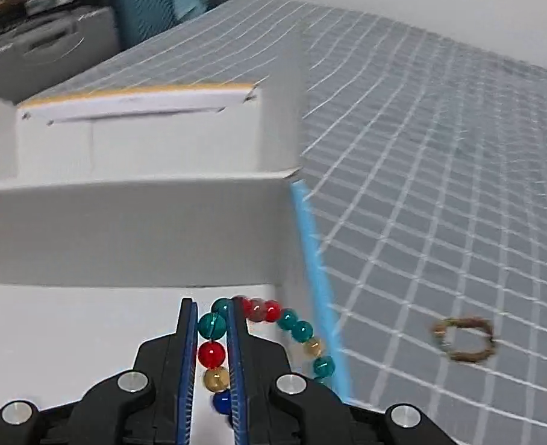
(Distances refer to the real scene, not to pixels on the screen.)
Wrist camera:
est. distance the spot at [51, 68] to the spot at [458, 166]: 887 mm
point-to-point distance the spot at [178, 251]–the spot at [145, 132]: 226 mm
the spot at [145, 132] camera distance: 441 mm
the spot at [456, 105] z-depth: 703 mm
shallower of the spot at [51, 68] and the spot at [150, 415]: The spot at [150, 415]
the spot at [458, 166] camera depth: 530 mm
